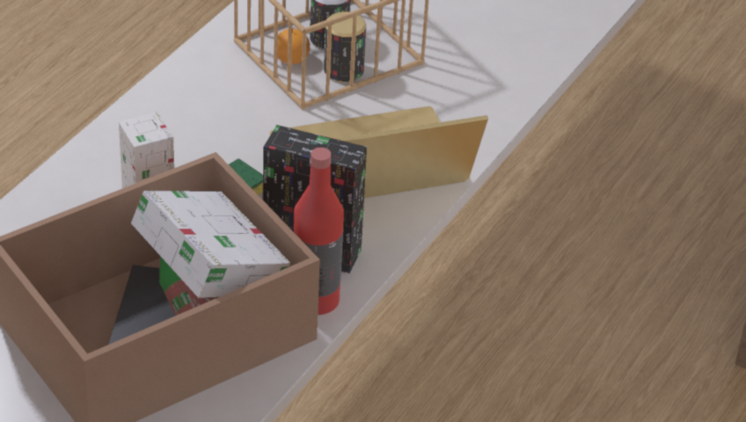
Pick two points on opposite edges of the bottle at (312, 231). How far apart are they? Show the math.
Real span ≈ 7.4 cm
Edges: (294, 231), (342, 231)
Span in the image = 342 − 294 = 48 px
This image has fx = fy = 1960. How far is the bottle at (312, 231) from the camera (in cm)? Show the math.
Depth = focal length × real span / span in the image = 1960 × 7.4 / 48 = 302.2 cm
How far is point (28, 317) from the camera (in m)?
2.918
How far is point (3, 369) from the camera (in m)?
2.983
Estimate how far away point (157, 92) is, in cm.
351.3
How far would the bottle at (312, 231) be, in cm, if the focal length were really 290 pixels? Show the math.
Depth = focal length × real span / span in the image = 290 × 7.4 / 48 = 44.7 cm
